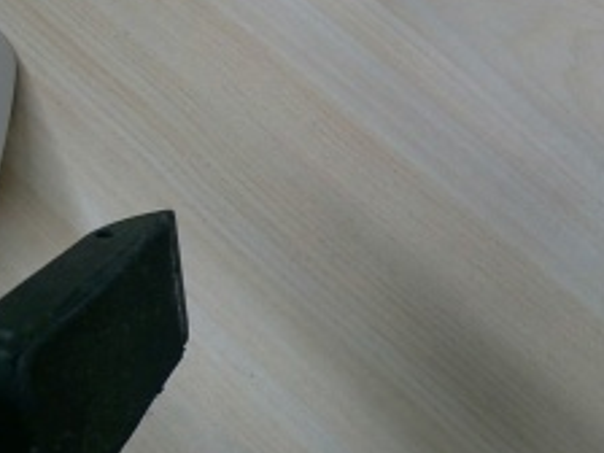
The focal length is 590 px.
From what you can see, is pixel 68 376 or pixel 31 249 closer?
pixel 68 376

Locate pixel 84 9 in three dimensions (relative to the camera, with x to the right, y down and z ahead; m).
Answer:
(-0.071, -0.072, 0.204)

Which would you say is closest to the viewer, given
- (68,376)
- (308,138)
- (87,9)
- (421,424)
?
(68,376)

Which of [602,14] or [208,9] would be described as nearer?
[602,14]

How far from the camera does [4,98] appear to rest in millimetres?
193

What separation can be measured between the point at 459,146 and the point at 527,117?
0.023 meters

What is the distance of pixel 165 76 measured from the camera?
0.637 ft

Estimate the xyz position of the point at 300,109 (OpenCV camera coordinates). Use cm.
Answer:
(0.0, -3.7, 18.4)

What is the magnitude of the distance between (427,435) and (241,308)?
0.063 metres

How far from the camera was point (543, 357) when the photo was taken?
15.6 centimetres

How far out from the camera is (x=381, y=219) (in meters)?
0.172

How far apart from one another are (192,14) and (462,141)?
0.098 meters

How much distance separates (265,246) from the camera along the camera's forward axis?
0.177 meters

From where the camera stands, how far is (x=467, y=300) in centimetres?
16.3

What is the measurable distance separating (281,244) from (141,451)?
67mm

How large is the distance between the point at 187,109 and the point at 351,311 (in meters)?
0.082

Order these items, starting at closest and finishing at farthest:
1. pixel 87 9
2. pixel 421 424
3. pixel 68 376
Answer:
pixel 68 376 → pixel 421 424 → pixel 87 9

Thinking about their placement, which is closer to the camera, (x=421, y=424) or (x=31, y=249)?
(x=421, y=424)

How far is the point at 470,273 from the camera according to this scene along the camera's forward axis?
6.46 inches

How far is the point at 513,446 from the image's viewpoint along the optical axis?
153mm

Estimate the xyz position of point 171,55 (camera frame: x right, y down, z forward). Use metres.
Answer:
(-0.041, -0.055, 0.195)

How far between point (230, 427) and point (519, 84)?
131 millimetres

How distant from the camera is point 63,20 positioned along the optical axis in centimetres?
20.5
